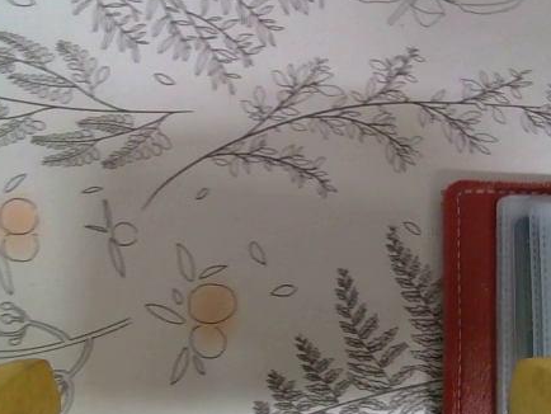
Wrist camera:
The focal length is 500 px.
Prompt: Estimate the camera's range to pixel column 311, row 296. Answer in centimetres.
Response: 13.4cm

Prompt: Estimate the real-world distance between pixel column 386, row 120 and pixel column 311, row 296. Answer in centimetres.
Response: 5.3cm

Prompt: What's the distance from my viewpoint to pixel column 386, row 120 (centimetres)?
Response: 13.7cm

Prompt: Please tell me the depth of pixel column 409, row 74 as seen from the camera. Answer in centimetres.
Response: 13.8cm

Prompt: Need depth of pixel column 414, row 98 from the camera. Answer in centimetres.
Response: 13.7cm

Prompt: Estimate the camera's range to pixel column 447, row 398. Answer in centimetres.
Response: 13.2cm

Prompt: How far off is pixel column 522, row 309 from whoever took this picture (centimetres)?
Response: 13.1cm

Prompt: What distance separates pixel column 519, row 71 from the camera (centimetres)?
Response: 13.8cm

